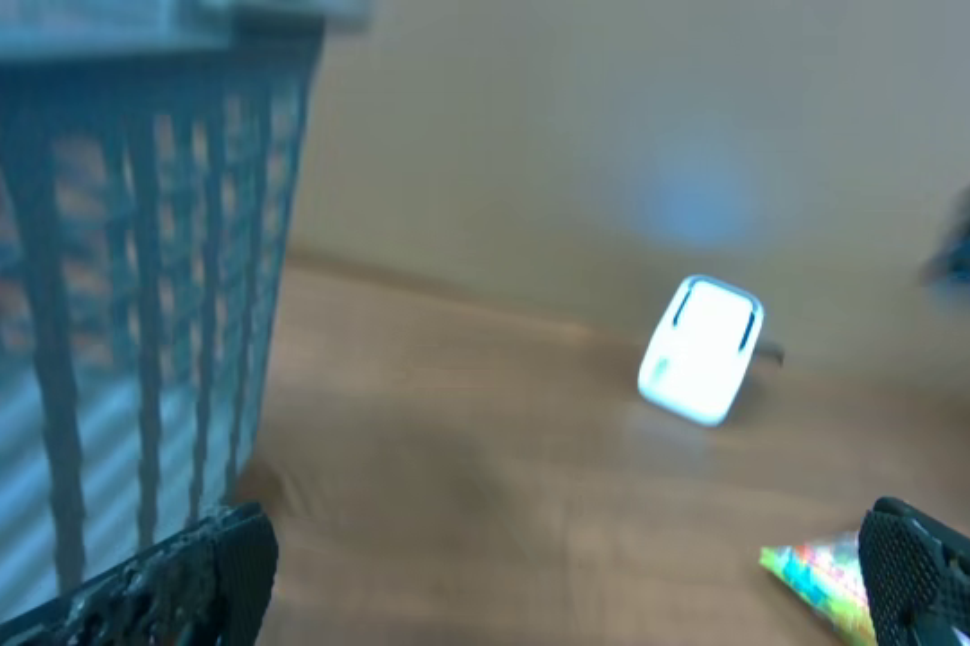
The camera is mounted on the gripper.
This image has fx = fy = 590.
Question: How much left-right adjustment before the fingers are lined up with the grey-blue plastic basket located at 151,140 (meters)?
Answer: Left by 0.108 m.

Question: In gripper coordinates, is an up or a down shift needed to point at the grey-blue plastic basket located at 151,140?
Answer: Up.

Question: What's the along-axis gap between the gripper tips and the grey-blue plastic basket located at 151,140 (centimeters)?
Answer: Approx. 8.3 cm.

